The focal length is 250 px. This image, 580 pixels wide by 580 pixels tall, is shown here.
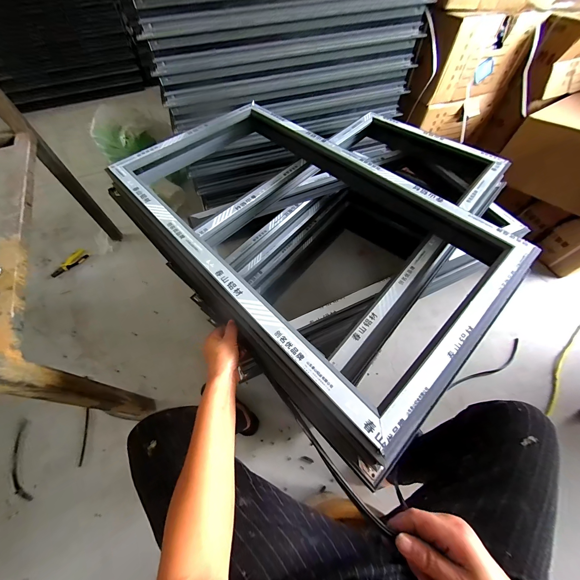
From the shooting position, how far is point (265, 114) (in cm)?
74.4

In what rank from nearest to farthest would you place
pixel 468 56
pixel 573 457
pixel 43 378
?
pixel 43 378 < pixel 573 457 < pixel 468 56

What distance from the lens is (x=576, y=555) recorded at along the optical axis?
71.2 centimetres

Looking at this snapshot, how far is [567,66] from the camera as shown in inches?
38.78

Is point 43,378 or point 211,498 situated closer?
point 211,498

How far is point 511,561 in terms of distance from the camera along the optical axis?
35.0 cm

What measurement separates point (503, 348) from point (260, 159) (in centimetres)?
121.3

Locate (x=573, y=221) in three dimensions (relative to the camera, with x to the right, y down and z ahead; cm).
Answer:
(113.5, -27.4, 101.5)

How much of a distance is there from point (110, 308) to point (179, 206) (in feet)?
2.016

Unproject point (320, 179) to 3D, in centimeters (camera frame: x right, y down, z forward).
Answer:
(10.0, -35.8, 81.8)

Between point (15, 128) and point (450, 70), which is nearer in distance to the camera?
point (15, 128)

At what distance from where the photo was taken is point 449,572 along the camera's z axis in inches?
9.44

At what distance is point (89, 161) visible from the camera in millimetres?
1698

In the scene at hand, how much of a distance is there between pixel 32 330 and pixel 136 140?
3.694 ft

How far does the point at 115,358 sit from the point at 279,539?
0.931 m

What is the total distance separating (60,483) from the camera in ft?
2.635

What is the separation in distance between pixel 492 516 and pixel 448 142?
3.042ft

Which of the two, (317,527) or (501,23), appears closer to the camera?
(317,527)

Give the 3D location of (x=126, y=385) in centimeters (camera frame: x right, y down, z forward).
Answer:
(-62.0, 36.0, 96.1)

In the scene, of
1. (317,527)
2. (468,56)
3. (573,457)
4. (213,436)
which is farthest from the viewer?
(468,56)

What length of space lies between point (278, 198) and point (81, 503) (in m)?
1.136

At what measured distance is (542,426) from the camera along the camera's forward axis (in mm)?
453

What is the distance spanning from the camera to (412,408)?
13.34 inches
